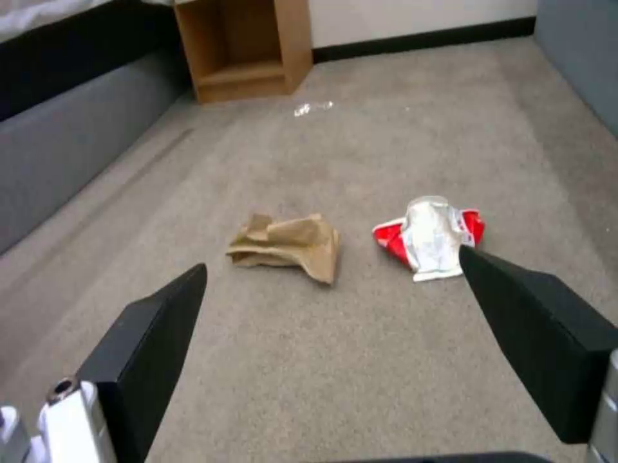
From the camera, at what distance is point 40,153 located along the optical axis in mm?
765

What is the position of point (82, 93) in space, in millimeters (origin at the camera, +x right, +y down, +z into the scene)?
(-631, -281, 874)

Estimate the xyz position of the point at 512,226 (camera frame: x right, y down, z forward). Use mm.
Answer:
(310, -2, 480)

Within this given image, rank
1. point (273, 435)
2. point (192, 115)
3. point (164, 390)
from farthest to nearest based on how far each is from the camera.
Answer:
1. point (192, 115)
2. point (273, 435)
3. point (164, 390)

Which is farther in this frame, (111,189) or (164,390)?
(111,189)

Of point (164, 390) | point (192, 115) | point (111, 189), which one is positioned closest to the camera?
point (164, 390)

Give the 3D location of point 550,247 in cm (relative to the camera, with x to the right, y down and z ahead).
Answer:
(33.6, 2.1, 43.9)

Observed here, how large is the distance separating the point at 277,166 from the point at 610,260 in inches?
23.67

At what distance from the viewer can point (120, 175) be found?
2.943ft

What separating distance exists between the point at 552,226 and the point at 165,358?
549 mm

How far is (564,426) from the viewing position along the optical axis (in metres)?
0.080

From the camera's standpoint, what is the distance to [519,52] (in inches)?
40.29

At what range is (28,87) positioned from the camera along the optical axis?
75.7 centimetres

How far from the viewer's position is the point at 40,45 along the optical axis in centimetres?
76.7

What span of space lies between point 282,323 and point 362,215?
221 millimetres

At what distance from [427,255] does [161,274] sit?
43.6 cm

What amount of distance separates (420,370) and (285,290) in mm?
204

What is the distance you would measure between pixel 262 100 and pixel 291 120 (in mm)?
244

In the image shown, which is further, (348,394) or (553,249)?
(553,249)

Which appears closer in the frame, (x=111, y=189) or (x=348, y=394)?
(x=348, y=394)

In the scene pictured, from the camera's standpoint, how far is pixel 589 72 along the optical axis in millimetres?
668

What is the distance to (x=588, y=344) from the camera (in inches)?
2.87

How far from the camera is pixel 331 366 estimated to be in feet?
1.220
